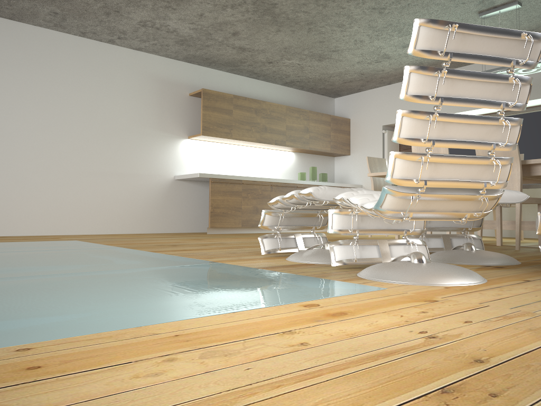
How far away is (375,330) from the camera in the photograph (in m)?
1.10

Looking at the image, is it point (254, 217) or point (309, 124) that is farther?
point (309, 124)

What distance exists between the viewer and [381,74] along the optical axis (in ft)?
23.8

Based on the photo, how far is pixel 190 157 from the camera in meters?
6.75

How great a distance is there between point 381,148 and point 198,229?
11.0 ft

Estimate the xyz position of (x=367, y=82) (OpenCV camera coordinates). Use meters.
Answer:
(1.60, -1.75, 7.67)

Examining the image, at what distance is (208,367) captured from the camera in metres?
0.83

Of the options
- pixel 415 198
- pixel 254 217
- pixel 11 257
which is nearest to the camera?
pixel 415 198

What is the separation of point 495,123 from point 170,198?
17.2ft

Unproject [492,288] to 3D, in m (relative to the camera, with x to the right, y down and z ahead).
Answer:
(0.84, 0.38, 1.77)

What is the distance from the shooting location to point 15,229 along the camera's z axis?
5.28m

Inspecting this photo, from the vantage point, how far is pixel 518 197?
9.01 feet

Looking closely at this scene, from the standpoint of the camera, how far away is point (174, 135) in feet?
21.6

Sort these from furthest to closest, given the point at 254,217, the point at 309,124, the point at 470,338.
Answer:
the point at 309,124 > the point at 254,217 > the point at 470,338

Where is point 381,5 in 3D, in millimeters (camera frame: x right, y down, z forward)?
(1150, -1905, 4867)

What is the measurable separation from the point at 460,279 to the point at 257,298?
88 centimetres

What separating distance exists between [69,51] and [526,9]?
5.21m

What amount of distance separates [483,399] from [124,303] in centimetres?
104

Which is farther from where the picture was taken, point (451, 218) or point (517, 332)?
point (451, 218)

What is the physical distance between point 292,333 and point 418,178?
99 centimetres

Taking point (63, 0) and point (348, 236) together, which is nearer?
point (63, 0)

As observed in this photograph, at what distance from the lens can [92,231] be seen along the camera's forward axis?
229 inches

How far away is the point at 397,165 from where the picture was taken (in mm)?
1800
